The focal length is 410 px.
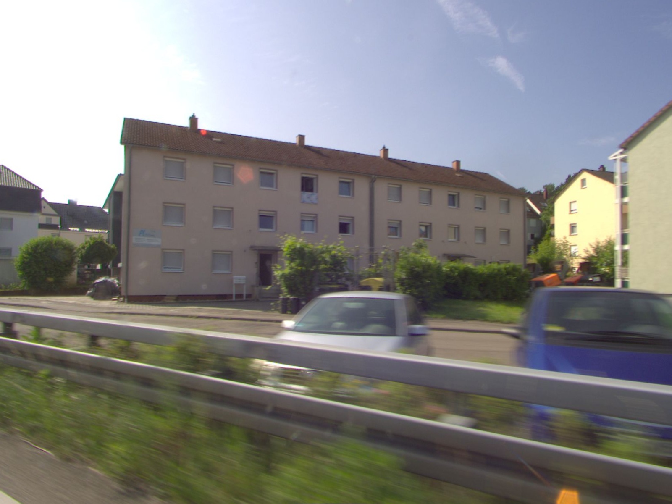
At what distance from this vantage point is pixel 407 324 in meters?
4.82

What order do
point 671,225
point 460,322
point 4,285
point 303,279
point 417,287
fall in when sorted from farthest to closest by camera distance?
1. point 4,285
2. point 671,225
3. point 303,279
4. point 417,287
5. point 460,322

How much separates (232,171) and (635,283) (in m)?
23.7

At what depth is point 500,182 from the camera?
39.6 m

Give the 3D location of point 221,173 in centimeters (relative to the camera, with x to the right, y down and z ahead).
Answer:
(-719, -473, 2580)

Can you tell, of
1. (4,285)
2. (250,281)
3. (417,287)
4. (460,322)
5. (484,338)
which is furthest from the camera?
(4,285)

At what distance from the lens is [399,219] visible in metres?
31.2

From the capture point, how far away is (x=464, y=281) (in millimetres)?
22988

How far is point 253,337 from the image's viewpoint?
38.9 ft

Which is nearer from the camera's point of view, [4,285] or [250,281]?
[250,281]

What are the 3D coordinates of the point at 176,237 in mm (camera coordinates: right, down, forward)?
(-9449, -845, 24242)

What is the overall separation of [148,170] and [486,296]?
20.7 meters

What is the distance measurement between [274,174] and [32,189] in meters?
37.3

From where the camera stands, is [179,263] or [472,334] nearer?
[472,334]

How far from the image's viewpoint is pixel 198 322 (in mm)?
15059

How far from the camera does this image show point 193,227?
81.0 feet

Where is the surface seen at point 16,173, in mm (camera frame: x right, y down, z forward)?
(-38312, -9069, 49146)

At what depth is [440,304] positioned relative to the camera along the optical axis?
794 inches

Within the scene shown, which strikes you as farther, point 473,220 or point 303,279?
point 473,220

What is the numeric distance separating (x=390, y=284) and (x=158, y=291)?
45.6 ft

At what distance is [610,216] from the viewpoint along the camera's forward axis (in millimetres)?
49766

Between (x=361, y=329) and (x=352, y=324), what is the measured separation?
50cm

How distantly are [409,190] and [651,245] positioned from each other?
50.4ft
